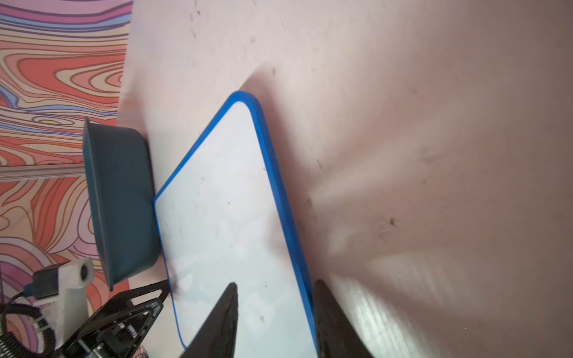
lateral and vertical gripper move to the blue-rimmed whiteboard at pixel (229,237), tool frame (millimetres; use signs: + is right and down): (-38, 21)
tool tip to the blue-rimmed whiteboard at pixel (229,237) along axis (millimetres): 59
